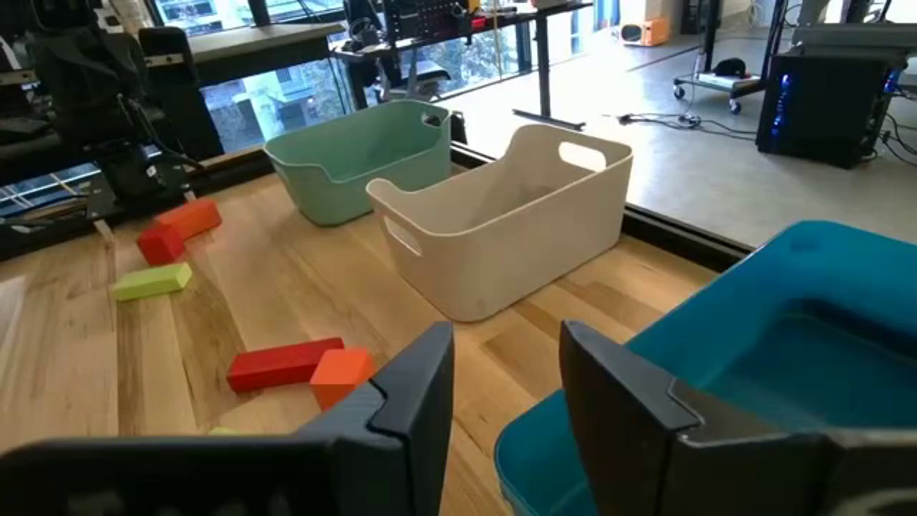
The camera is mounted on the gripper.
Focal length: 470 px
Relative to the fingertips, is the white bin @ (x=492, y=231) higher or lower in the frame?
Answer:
Higher.
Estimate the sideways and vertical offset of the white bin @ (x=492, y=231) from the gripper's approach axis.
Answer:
Right 0.005 metres / down 0.035 metres.
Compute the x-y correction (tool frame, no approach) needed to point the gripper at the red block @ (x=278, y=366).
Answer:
Left 0.140 metres / down 0.124 metres.
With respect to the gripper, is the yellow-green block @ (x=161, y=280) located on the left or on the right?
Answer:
Left.
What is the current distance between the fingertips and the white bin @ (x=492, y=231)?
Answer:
0.202 metres.
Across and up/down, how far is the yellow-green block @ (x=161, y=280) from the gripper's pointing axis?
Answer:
Left 0.303 metres / down 0.116 metres.
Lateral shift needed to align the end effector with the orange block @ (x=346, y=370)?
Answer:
Left 0.085 metres.
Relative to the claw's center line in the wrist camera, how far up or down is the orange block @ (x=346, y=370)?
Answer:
Down 0.106 metres.
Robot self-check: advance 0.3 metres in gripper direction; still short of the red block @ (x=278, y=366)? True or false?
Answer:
False.
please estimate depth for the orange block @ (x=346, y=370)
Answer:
0.281 metres.
